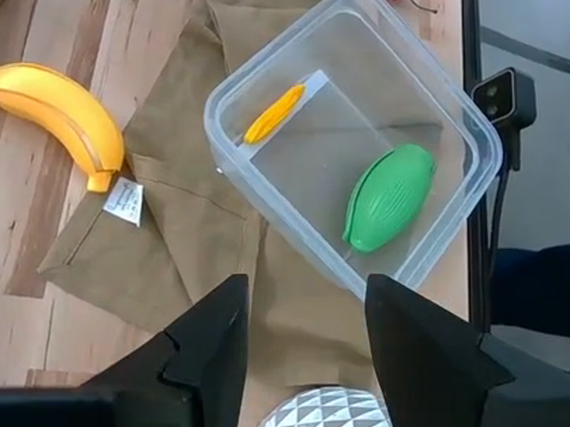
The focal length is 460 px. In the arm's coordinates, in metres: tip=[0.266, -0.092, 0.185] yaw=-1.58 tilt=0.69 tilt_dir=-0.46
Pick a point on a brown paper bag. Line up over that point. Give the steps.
Brown paper bag: at (141, 270)
Where the gripper would land: (185, 325)
Offset right in the image ~ -0.030 m
Offset up in the image ~ 0.034 m
Image right, in the arm's axes = (cos(yaw), sin(yaw)) = (cos(-1.58), sin(-1.58)) = (-0.009, -1.000)
Image up, in the arm's axes = (-sin(yaw), cos(yaw)) = (1.000, -0.009)
Move = offset right * image right + offset up * image up = -0.030 * (-0.009, -1.000) + 0.034 * (1.000, -0.009) = (0.034, 0.030) m
Target = tip + move = (0.266, -0.092) + (0.034, 0.030) = (0.300, -0.062) m
Distance to move = sqrt(0.034**2 + 0.030**2) = 0.045 m
Lined up already (within 0.02 m)? 0.045 >= 0.02, so no
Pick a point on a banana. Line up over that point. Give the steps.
Banana: at (28, 89)
Where the gripper would land: (185, 325)
Offset right in the image ~ -0.104 m
Offset up in the image ~ 0.133 m
Image right, in the arm's axes = (cos(yaw), sin(yaw)) = (cos(-1.58), sin(-1.58)) = (-0.009, -1.000)
Image up, in the arm's axes = (-sin(yaw), cos(yaw)) = (1.000, -0.009)
Move = offset right * image right + offset up * image up = -0.104 * (-0.009, -1.000) + 0.133 * (1.000, -0.009) = (0.134, 0.103) m
Target = tip + move = (0.266, -0.092) + (0.134, 0.103) = (0.400, 0.011) m
Distance to move = sqrt(0.134**2 + 0.103**2) = 0.169 m
Lined up already (within 0.02 m)? 0.169 >= 0.02, so no
